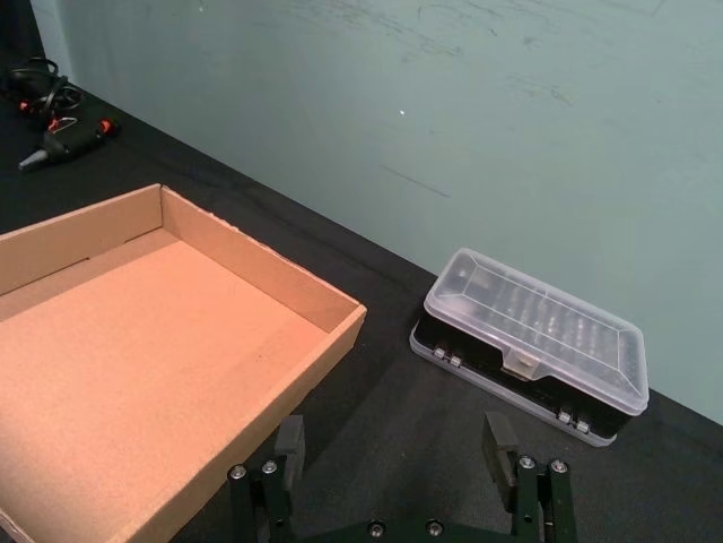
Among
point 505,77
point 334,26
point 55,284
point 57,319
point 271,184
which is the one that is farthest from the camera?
point 271,184

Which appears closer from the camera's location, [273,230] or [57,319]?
[57,319]

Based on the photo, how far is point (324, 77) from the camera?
0.676 meters

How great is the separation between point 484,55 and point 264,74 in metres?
0.362

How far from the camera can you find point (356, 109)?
0.674 meters

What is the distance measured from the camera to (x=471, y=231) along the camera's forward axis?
0.669 meters

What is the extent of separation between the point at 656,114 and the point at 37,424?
0.615 m

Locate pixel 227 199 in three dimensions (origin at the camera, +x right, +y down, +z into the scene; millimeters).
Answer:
(-129, -71, 431)

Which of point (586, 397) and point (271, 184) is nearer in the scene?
point (586, 397)

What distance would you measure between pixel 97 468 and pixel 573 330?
12.09 inches

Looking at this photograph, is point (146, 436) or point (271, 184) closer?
point (146, 436)

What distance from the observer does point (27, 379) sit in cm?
24.3

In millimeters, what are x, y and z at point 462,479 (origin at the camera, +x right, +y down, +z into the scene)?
(60, 122, 261)

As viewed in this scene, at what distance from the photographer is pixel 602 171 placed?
0.542 meters

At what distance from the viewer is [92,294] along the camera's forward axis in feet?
0.984

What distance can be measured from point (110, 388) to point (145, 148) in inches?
12.09

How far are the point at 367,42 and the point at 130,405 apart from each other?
1.845 ft

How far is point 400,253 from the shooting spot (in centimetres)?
75.1

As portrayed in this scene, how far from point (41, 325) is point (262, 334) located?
0.442 feet

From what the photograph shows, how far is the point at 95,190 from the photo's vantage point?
39.4cm

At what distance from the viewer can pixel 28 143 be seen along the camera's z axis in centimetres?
42.4

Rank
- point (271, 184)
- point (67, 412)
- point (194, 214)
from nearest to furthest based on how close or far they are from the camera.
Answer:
point (67, 412), point (194, 214), point (271, 184)

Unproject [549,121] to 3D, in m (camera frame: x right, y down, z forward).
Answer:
(0.234, -0.187, 0.548)
